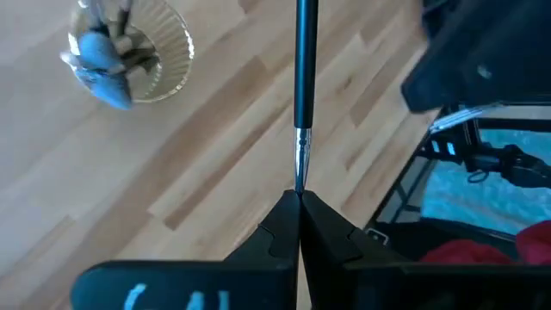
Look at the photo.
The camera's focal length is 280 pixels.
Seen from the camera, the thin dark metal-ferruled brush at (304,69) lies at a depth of 94 mm.
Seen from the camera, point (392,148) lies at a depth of 588 mm.
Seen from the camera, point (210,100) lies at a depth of 339 mm.
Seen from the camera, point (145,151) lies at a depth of 306 mm.
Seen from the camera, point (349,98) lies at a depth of 484 mm.
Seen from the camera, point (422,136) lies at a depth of 656 mm.
